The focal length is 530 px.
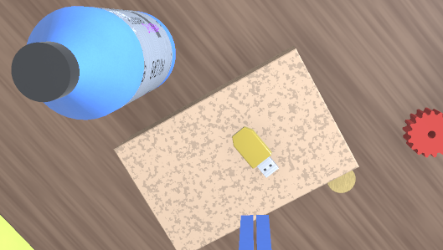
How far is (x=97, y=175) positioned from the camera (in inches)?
18.88

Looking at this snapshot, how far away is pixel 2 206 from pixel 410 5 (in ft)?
1.30

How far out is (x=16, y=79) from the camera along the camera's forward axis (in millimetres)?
276

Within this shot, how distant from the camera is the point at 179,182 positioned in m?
0.42

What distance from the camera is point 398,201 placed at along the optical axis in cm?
45.8

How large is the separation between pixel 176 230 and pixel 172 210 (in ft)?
0.06

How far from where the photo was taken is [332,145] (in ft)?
1.31

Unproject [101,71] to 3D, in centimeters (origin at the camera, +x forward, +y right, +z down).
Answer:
(30.4, -6.7, -3.0)

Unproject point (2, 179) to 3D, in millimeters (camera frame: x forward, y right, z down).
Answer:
(489, -194, 49)

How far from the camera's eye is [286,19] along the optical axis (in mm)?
438

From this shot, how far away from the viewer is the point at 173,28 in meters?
0.45

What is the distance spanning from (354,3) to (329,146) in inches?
4.82

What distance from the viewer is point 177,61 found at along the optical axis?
454 millimetres
